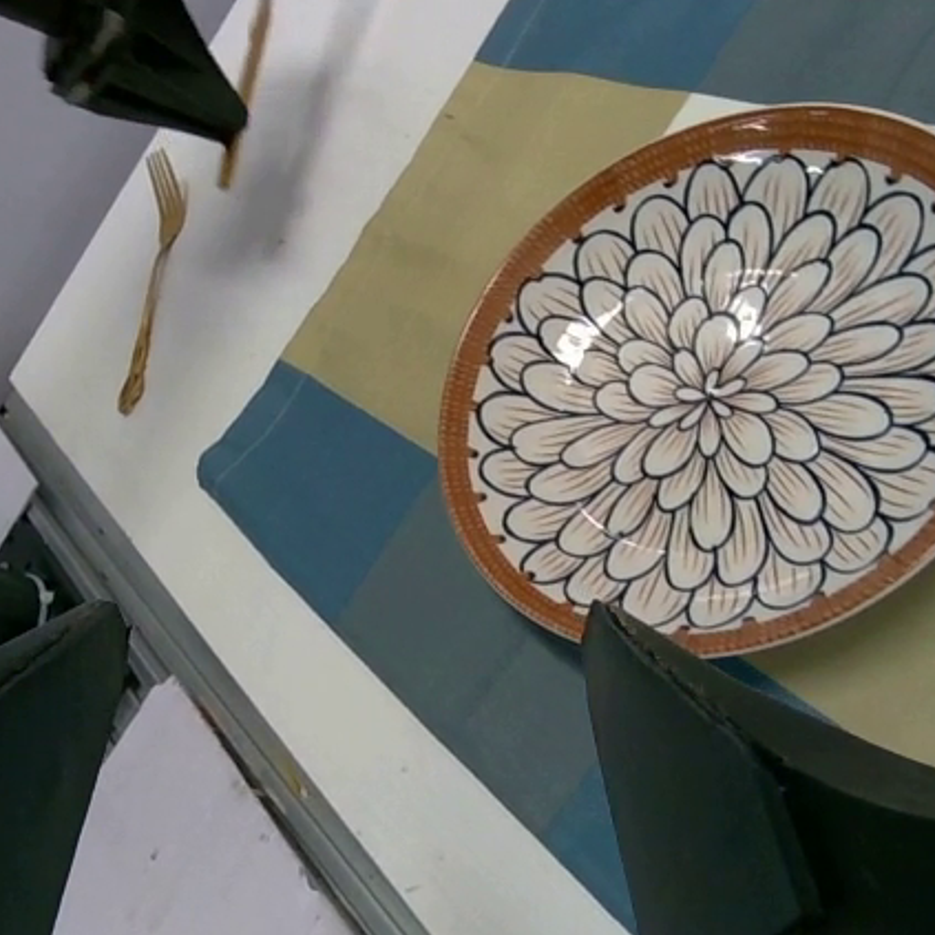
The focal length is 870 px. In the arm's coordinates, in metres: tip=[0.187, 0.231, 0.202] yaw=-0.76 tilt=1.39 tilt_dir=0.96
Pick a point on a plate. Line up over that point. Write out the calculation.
Plate: at (746, 381)
Going straight down, the gripper lands at: (718, 777)
Error right in the image ~ 0.035 m
Error up in the image ~ 0.135 m
Image right, in the arm's axes = (cos(yaw), sin(yaw)) = (cos(-0.76), sin(-0.76)) = (0.725, -0.689)
Image up, in the arm's axes = (-sin(yaw), cos(yaw)) = (0.689, 0.725)
Move = error right * image right + error up * image up = 0.035 * (0.725, -0.689) + 0.135 * (0.689, 0.725) = (0.118, 0.074) m
New position = tip + move = (0.187, 0.231) + (0.118, 0.074) = (0.305, 0.305) m
Distance to move = sqrt(0.118**2 + 0.074**2) = 0.139 m
Lined up before moving (within 0.02 m)? 0.139 >= 0.02, so no
